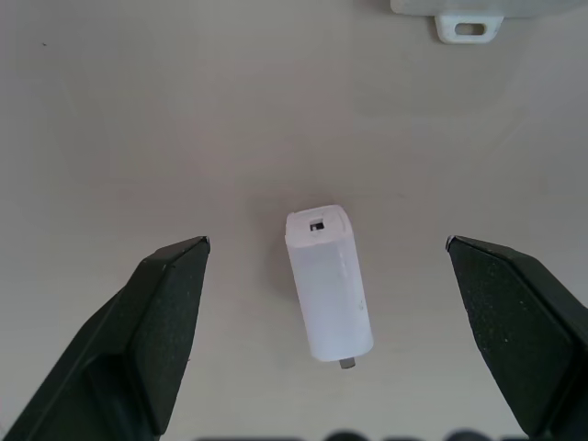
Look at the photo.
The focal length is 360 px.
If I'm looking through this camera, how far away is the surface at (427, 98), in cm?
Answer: 12.9
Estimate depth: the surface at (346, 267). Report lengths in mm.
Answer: 126
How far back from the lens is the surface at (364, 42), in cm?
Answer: 12.1
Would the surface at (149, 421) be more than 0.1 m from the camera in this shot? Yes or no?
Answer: no
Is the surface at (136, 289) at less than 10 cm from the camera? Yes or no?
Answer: yes
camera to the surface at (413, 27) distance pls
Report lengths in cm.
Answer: 12.1
